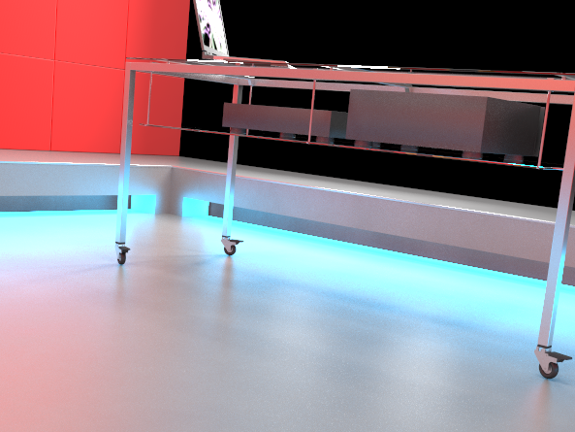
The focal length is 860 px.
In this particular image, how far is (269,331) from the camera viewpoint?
218cm

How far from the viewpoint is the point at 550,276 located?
6.44 ft

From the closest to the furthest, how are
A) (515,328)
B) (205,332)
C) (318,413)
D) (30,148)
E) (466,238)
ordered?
(318,413) → (205,332) → (515,328) → (466,238) → (30,148)

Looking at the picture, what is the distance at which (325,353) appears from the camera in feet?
6.60

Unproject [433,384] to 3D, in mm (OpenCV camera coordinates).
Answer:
(316, 364, 1839)

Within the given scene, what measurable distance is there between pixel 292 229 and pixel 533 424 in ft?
8.88

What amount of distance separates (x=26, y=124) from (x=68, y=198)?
70 cm

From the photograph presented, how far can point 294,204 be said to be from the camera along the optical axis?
401cm

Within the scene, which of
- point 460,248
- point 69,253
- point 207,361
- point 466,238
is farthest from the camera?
point 460,248

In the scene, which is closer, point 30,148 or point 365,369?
point 365,369

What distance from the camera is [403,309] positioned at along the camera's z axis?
2621mm

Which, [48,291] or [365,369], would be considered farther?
[48,291]

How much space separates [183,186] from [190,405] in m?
2.98

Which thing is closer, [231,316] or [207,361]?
[207,361]

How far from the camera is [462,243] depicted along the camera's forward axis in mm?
3465

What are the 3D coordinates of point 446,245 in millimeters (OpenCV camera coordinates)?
(689, 127, 3734)

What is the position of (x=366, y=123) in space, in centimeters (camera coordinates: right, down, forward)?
(22, -26, 246)

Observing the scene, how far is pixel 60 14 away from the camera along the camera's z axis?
15.8ft

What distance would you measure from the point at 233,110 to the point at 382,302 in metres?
0.78

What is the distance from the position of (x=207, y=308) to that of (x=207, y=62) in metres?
0.78

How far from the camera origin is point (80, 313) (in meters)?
2.19

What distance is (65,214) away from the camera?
163 inches

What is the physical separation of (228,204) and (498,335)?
4.26 ft
